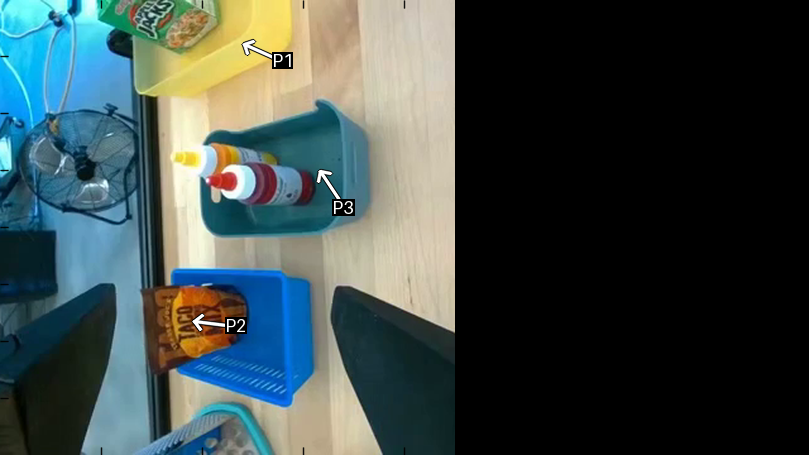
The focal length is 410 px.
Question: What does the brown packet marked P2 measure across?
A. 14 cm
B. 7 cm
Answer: B

